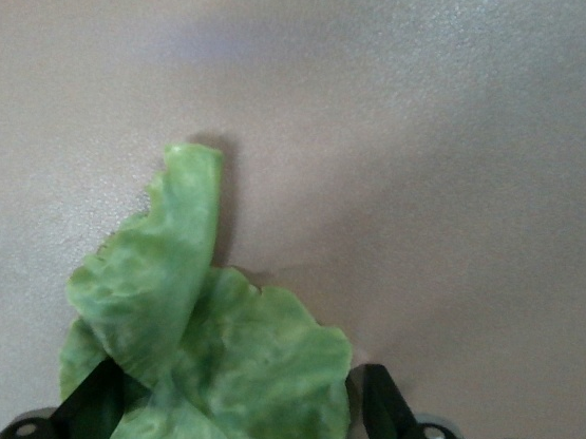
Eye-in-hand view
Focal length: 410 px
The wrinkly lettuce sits 13 centimeters from the camera.
